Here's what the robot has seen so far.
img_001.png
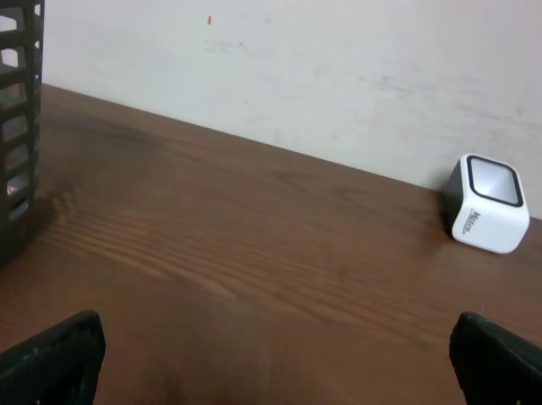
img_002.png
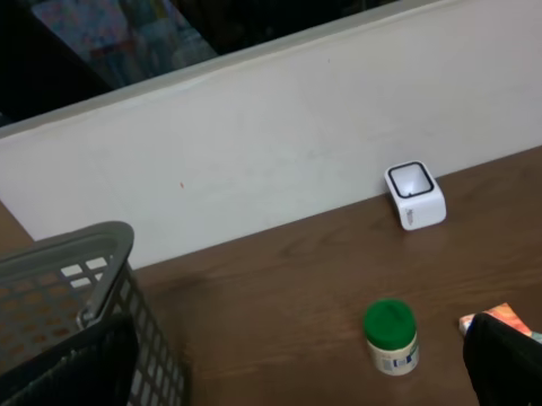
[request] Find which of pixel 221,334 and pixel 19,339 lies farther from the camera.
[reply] pixel 221,334
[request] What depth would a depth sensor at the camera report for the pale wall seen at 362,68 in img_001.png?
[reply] 0.540m
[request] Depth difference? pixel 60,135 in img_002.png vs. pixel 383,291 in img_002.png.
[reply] 0.112m
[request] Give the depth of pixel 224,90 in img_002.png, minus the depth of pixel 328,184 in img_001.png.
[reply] 0.141m
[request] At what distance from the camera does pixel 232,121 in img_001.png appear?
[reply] 0.612m
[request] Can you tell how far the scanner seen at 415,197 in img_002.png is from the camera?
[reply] 0.667m
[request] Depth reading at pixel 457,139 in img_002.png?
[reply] 0.760m
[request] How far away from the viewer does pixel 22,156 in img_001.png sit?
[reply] 0.262m
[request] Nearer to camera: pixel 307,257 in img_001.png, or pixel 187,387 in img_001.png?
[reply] pixel 187,387 in img_001.png
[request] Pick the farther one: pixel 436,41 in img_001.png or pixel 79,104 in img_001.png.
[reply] pixel 79,104 in img_001.png
